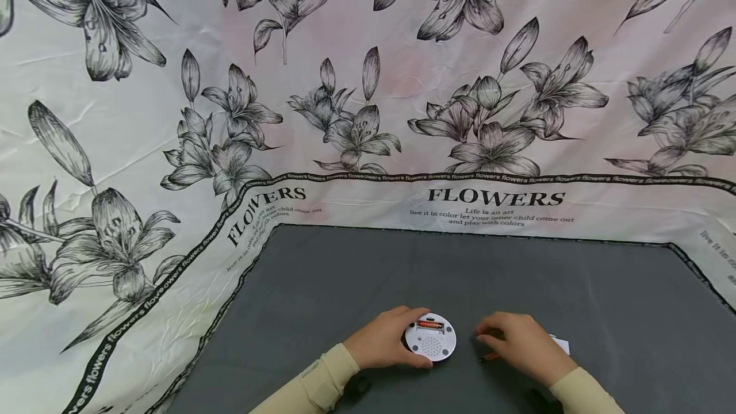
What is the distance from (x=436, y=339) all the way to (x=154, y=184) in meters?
0.541

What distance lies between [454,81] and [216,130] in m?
0.475

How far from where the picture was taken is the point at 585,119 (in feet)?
1.712

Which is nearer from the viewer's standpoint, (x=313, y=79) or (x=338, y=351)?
(x=338, y=351)

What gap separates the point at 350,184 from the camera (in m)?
0.711

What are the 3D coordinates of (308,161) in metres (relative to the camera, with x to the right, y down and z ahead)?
(-0.131, -0.125, 0.680)

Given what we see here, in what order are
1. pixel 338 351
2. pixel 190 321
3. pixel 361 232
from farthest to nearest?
pixel 361 232 → pixel 190 321 → pixel 338 351

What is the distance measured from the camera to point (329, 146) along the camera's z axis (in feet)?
2.081

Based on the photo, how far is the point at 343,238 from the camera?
793 mm

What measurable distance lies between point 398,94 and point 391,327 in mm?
478

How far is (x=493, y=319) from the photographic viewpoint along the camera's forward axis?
1.533ft

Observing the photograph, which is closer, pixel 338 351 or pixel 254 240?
pixel 338 351

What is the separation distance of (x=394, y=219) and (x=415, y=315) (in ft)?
1.029

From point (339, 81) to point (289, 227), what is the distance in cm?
49.6

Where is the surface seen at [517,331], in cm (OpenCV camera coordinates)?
(23.7, 21.0, 42.6)

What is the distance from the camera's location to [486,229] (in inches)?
28.79

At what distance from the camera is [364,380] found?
0.475 m

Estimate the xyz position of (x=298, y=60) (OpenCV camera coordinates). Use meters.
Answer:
(-0.120, -0.303, 0.520)

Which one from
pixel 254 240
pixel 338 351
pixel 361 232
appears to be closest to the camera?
pixel 338 351

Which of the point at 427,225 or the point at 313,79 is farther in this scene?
the point at 427,225

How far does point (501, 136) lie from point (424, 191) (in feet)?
0.697

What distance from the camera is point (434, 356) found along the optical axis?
1.587 feet

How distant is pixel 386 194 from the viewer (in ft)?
2.353
